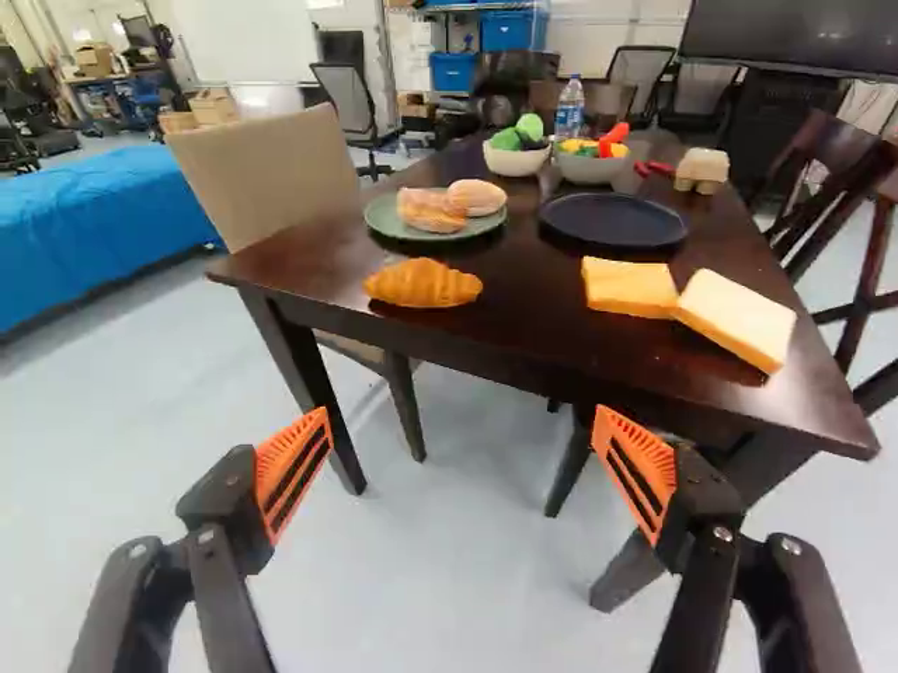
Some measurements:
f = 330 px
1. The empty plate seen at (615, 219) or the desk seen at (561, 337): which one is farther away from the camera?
The empty plate
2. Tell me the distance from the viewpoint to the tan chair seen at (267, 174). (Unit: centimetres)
81.5 cm
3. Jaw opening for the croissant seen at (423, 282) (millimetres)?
61 mm
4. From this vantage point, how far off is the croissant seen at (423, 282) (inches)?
15.1 in
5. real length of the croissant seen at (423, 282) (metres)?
0.141 m
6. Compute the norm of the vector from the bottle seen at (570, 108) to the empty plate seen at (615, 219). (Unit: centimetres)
41.5 cm
